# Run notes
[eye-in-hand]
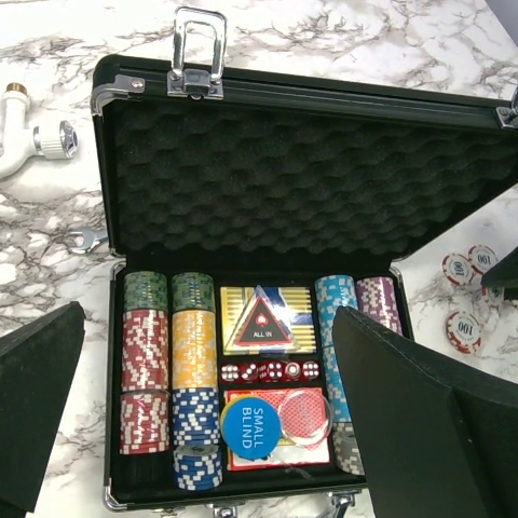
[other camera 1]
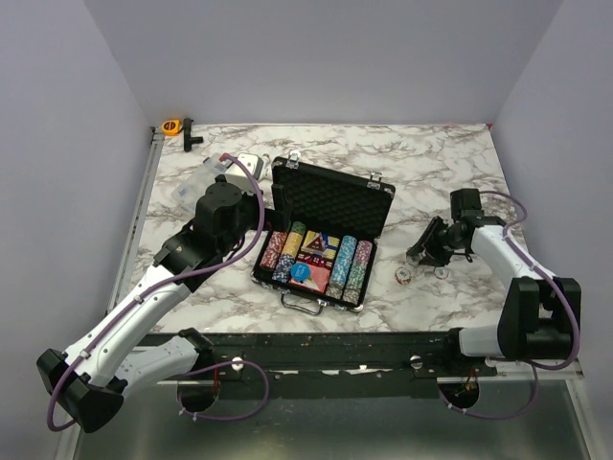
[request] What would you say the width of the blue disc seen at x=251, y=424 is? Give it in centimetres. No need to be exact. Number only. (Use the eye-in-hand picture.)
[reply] 5
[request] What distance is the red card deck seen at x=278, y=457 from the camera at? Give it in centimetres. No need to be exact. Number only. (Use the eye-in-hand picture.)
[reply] 36
